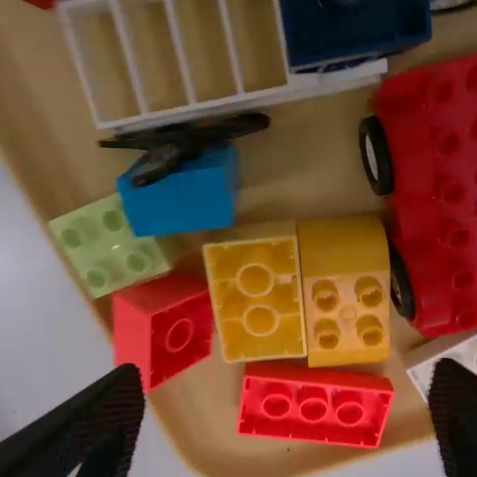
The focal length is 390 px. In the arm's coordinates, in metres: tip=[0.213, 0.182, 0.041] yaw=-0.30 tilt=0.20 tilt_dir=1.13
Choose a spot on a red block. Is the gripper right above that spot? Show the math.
Red block: pixel (316, 407)
Spot straight below the gripper: (283, 303)
Error right in the picture ≈ 0.015 m
Error up in the picture ≈ -0.058 m
Picture right, in the arm's axes = (cos(yaw), sin(yaw)) = (cos(-0.30), sin(-0.30)) = (0.955, -0.296)
Picture up, in the arm's axes = (-sin(yaw), cos(yaw)) = (0.296, 0.955)
Move = error right × picture right + error up × picture up = 0.015 × (0.955, -0.296) + (-0.058) × (0.296, 0.955) = (-0.003, -0.060) m
Goal = tip + move = (0.213, 0.182) + (-0.003, -0.060) = (0.210, 0.122) m
Distance to move = √((-0.003)² + (-0.060)²) = 0.060 m
Lined up (within 0.02 m)? 0.060 ≥ 0.02, so no
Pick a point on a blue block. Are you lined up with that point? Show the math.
Blue block: pixel (180, 199)
Spot straight below the gripper: (283, 303)
Error right in the picture ≈ -0.031 m
Error up in the picture ≈ 0.040 m
Picture right, in the arm's axes = (cos(yaw), sin(yaw)) = (cos(-0.30), sin(-0.30)) = (0.955, -0.296)
Picture up, in the arm's axes = (-sin(yaw), cos(yaw)) = (0.296, 0.955)
Move = error right × picture right + error up × picture up = -0.031 × (0.955, -0.296) + 0.040 × (0.296, 0.955) = (-0.018, 0.047) m
Goal = tip + move = (0.213, 0.182) + (-0.018, 0.047) = (0.195, 0.229) m
Distance to move = √((-0.018)² + 0.047²) = 0.050 m
Lined up (within 0.02 m)? 0.050 ≥ 0.02, so no
